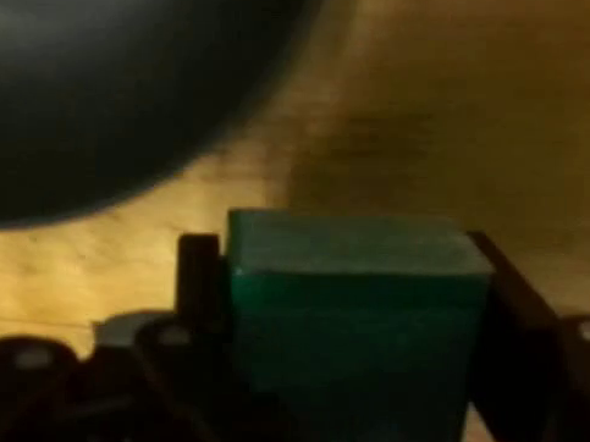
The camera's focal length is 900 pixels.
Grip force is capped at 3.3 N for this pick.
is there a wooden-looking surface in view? Yes, there's a wooden-looking surface in the background.
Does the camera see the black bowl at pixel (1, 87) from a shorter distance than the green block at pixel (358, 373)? No
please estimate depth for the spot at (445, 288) About 0.143 m
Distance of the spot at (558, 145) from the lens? About 0.241 m
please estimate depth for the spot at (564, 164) About 0.242 m
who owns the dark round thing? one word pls Unknown
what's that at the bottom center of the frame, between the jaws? It's a green block-shaped object.
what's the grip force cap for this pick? 3.3 N
